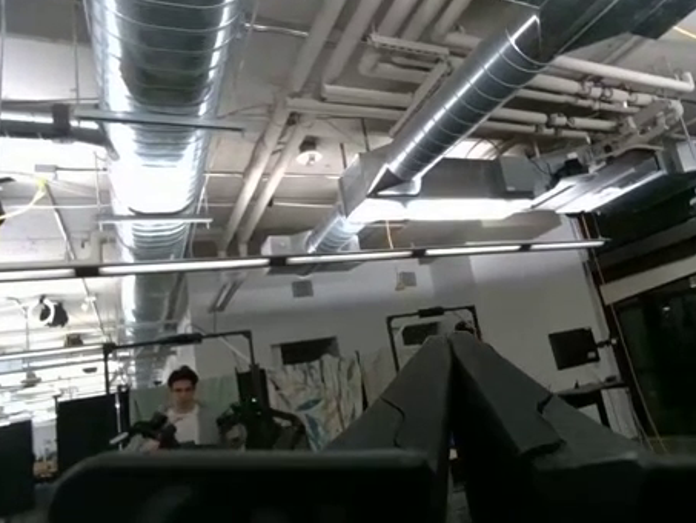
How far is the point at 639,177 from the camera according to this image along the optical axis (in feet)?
14.725

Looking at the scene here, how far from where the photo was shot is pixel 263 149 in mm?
3542

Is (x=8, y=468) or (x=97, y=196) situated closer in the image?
(x=8, y=468)

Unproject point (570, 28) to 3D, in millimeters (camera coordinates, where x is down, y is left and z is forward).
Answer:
(-980, -935, 2001)

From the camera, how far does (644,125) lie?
4.207 m

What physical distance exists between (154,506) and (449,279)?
589.9cm

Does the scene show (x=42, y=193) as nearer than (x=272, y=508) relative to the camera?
No

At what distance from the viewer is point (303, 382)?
5.781m

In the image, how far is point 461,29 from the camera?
279.7 cm

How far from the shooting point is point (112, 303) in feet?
17.854

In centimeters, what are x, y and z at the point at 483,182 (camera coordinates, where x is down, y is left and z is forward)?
(-69.0, -118.4, 425.1)

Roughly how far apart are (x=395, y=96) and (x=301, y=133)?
27.96 inches

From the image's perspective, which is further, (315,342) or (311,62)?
(315,342)

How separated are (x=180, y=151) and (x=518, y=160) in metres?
2.807

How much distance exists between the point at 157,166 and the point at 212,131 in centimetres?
46.6

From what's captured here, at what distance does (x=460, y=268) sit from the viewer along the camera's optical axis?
5.817 metres

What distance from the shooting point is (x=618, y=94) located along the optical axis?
12.280ft

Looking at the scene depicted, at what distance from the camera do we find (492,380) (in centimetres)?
7.7

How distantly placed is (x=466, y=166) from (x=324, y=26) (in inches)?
82.62

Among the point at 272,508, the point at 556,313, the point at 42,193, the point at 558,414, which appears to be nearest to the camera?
the point at 272,508

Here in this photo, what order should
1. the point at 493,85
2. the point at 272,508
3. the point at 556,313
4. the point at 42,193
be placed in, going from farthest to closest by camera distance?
the point at 556,313 → the point at 42,193 → the point at 493,85 → the point at 272,508

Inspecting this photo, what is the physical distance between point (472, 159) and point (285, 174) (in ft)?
5.280

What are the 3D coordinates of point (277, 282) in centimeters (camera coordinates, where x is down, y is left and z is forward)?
(24.6, 80.5, 595.9)
